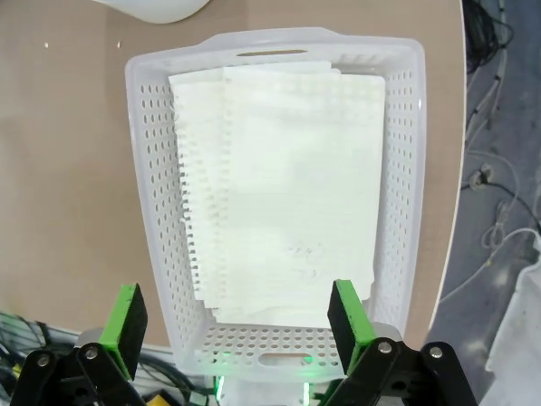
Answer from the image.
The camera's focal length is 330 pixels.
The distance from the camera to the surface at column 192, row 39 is 27.2 cm.
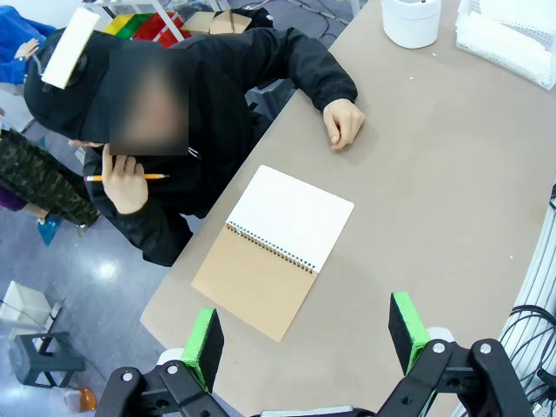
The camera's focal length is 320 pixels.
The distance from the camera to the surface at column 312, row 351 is 49.5 cm.
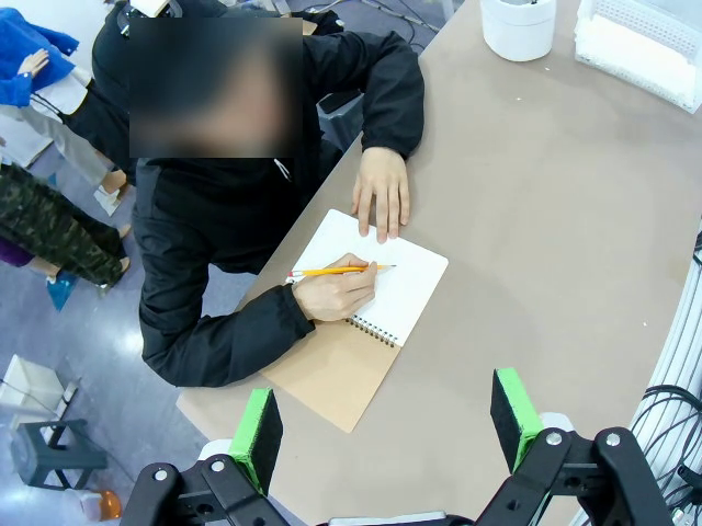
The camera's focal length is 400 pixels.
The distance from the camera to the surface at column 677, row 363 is 52.0 cm.
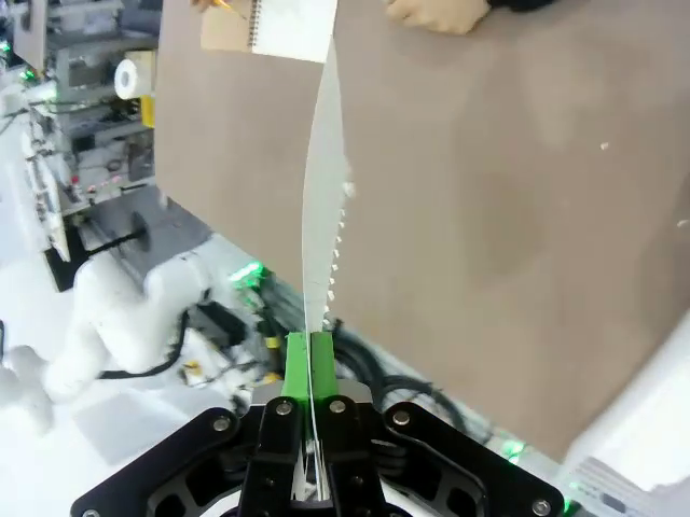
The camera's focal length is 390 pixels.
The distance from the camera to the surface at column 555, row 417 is 42.5 cm.
